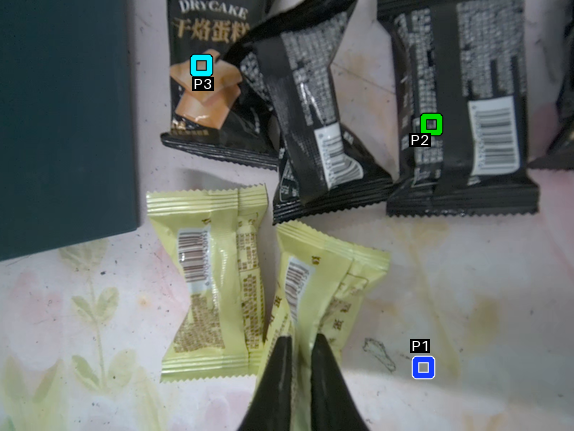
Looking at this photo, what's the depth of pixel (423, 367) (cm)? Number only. 11.0
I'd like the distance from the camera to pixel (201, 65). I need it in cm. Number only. 10.0
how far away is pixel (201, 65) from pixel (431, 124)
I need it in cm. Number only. 9.3
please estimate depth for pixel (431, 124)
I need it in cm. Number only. 8.6
